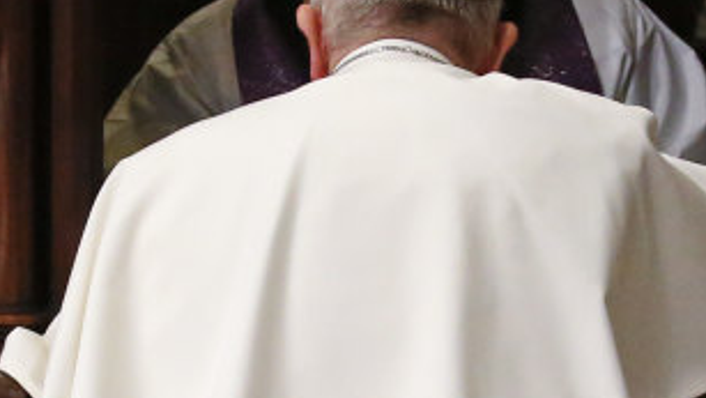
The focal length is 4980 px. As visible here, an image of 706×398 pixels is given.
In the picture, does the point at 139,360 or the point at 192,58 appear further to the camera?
the point at 192,58

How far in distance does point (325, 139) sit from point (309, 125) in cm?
4

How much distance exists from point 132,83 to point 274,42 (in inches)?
14.4

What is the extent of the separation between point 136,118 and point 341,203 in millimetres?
3273

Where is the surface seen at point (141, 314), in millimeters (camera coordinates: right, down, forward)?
(-267, 145, 6288)

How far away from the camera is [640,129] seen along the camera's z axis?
6330mm

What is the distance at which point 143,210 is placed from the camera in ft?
20.6

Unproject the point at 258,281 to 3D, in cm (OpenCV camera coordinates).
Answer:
(-12, 10, 608)

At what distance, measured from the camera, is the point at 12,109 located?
8113 millimetres

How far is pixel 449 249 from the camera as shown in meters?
6.02

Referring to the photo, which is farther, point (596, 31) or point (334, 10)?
point (596, 31)

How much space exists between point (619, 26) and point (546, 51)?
0.54ft

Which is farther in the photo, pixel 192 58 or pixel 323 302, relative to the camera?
pixel 192 58

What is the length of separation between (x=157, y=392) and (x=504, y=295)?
462 mm

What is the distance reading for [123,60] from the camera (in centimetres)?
988

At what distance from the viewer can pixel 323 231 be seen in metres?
6.10

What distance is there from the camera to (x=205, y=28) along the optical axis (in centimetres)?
966

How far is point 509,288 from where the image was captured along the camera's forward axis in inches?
240

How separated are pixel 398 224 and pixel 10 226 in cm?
210

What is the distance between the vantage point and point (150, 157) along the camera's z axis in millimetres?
6365

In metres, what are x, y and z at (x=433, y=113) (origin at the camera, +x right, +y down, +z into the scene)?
(0.10, -0.10, 6.14)
